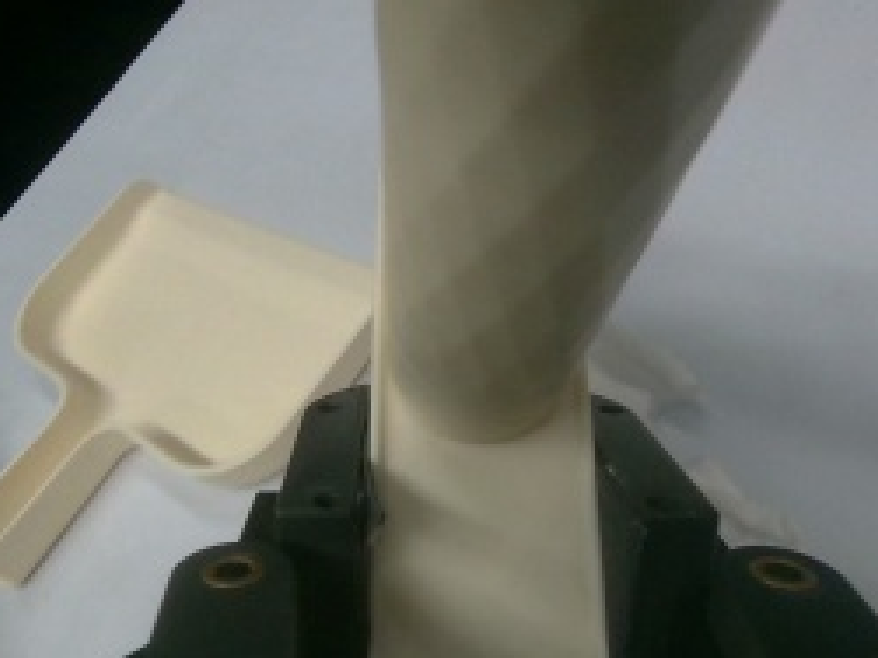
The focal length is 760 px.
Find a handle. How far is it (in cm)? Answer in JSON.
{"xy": [8, 526], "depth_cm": 27.4}
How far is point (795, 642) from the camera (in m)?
0.062
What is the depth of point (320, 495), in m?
0.082
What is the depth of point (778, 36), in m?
0.269
